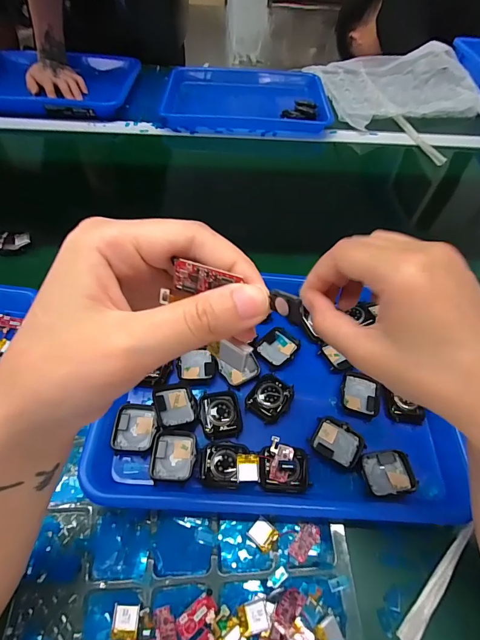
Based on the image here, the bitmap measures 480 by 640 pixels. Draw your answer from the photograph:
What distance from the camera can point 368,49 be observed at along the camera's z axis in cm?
127.8

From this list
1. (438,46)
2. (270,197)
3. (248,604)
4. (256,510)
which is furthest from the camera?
(270,197)

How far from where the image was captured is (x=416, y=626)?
0.265 m

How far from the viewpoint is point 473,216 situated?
5.148 feet

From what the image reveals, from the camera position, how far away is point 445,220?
160.4cm

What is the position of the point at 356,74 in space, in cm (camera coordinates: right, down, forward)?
(26.7, -56.4, 82.2)

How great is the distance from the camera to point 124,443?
312mm

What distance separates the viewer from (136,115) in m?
0.693

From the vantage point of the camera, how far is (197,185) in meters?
1.320

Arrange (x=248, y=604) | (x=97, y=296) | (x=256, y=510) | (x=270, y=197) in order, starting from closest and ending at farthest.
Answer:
1. (x=97, y=296)
2. (x=248, y=604)
3. (x=256, y=510)
4. (x=270, y=197)

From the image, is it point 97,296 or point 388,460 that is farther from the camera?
point 388,460

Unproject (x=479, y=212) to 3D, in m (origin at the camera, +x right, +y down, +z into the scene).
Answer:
(1.039, -0.466, 1.549)

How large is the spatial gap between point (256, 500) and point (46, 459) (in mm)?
190

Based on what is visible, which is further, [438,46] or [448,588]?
[438,46]

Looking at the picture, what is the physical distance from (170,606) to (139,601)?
23 mm

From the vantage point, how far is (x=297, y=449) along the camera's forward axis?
31.2 centimetres

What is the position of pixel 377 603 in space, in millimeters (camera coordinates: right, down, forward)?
(107, 220, 277)

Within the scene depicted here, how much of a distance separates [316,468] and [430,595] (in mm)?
120

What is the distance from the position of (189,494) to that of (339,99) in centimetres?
77.1

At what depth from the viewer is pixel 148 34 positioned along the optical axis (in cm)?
87.1

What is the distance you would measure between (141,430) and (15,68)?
0.924 m

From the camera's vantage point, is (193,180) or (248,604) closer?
(248,604)

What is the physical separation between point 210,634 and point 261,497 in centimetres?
9.5
